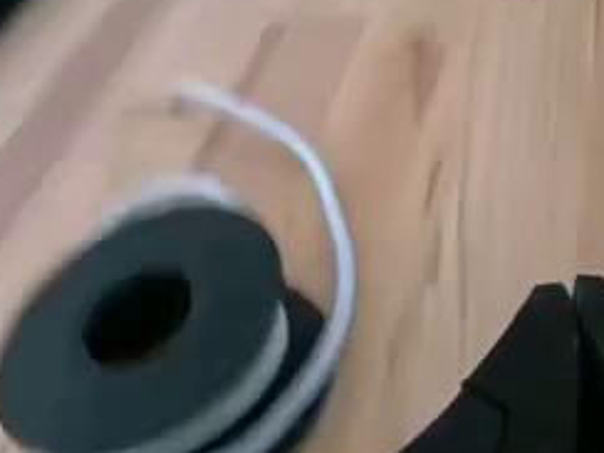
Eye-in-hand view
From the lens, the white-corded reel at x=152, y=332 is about 20.1 cm away.
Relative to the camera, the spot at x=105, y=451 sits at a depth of 17.7 cm.
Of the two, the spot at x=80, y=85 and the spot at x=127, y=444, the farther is the spot at x=80, y=85.
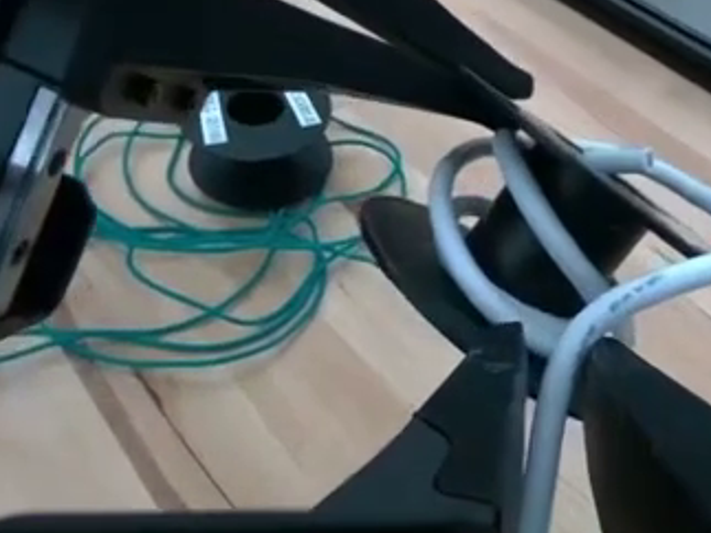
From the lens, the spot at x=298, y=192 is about 34.5 cm away.
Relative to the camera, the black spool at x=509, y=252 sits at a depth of 12.7 cm.
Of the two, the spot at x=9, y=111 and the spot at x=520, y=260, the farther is the spot at x=9, y=111.
